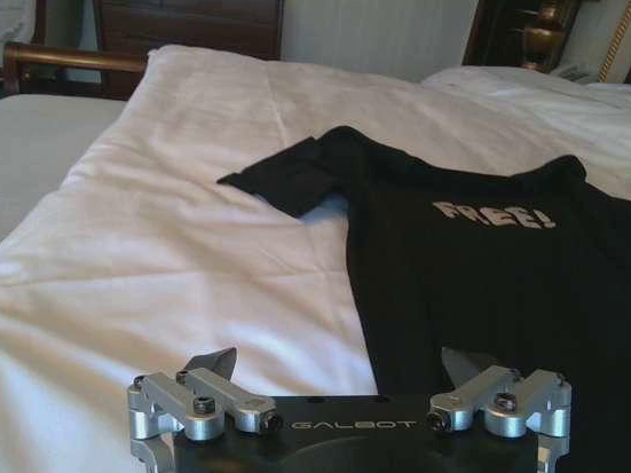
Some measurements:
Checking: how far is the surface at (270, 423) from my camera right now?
5.1 in, roughly.
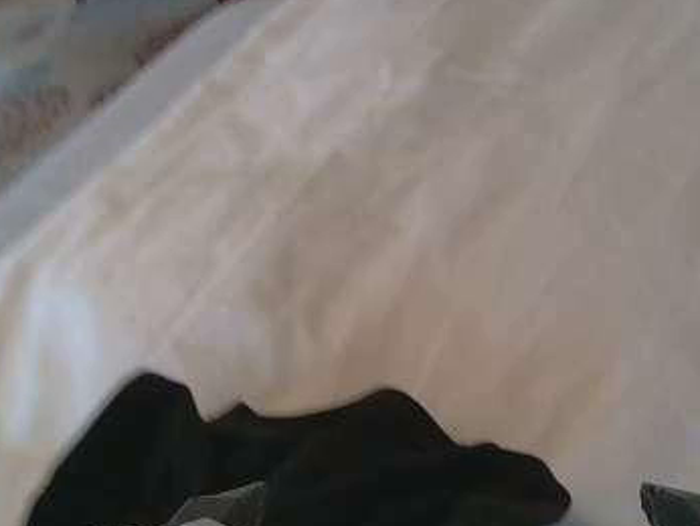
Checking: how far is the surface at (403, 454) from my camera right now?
14.1 in, roughly.
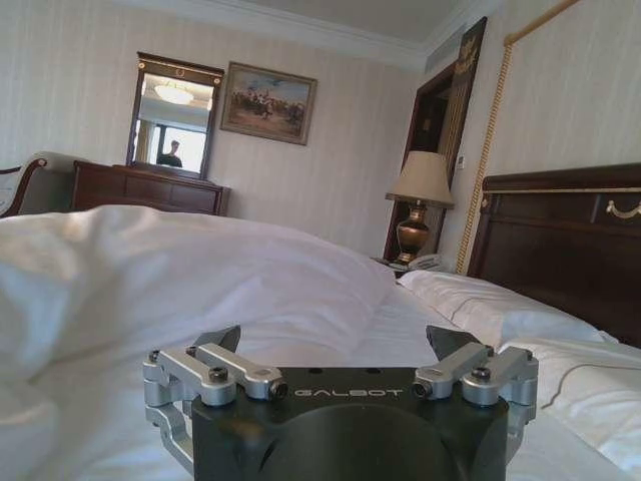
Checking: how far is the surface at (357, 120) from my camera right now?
144.0 in, roughly.
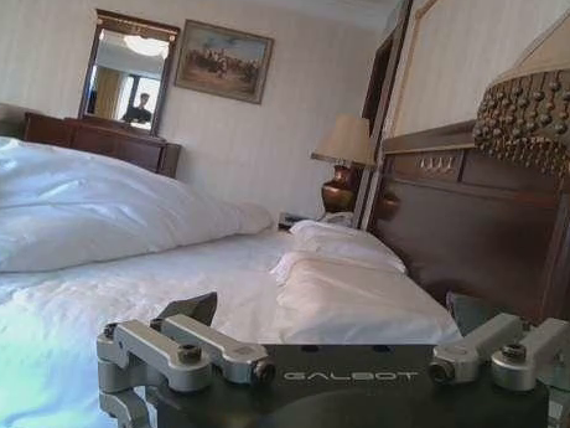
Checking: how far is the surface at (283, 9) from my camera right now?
168.5 in, roughly.
